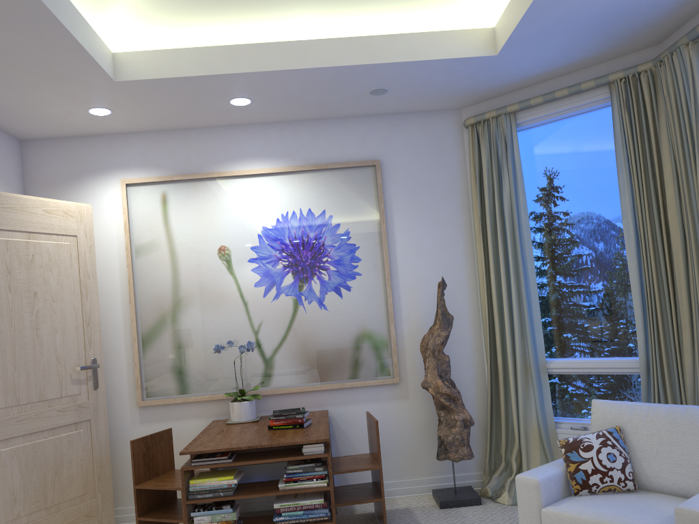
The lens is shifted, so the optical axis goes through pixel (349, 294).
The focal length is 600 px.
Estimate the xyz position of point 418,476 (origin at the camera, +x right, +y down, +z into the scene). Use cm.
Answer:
(45, 118, 393)

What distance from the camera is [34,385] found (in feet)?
10.9

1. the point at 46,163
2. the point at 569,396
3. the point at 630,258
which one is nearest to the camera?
the point at 630,258

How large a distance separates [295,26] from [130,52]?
0.87 m

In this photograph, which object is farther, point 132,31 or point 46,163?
point 46,163

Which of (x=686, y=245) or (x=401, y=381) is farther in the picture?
(x=401, y=381)

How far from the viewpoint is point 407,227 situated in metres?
3.98

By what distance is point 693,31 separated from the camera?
2.81 m

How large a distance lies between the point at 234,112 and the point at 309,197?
70 cm

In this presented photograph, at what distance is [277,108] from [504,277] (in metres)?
1.75

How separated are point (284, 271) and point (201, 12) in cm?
158

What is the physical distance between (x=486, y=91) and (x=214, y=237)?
1945 mm

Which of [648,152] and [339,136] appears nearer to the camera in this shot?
[648,152]

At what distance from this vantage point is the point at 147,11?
3065mm

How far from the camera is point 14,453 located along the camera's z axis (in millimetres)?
3182

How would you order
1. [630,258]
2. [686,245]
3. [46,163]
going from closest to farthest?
[686,245], [630,258], [46,163]

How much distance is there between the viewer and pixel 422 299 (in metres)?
3.97

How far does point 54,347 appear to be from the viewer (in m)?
3.44

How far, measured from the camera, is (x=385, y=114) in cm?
400

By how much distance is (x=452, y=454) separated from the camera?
3630 mm

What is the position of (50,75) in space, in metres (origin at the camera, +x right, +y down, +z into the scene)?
(-1.47, -1.08, 2.97)

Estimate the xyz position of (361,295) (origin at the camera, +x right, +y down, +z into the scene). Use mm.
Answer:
(78, 9, 3942)

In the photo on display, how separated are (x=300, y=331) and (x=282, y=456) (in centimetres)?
105
